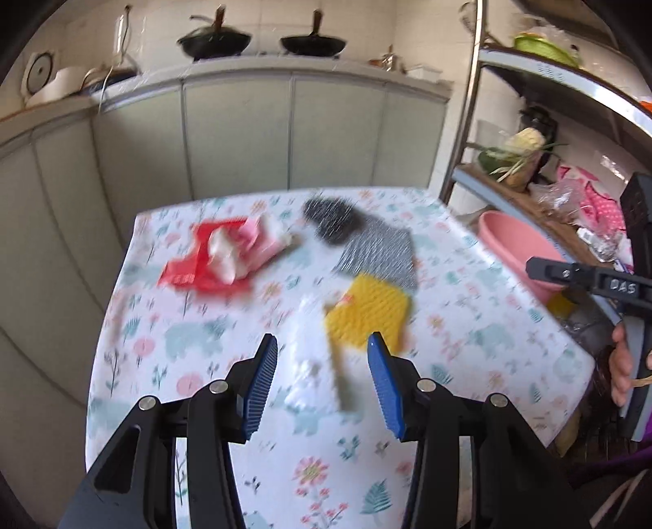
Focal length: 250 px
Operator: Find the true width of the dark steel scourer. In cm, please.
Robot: 6.5 cm
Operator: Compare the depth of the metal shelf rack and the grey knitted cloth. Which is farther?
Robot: The metal shelf rack
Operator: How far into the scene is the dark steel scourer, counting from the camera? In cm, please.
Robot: 28.5 cm
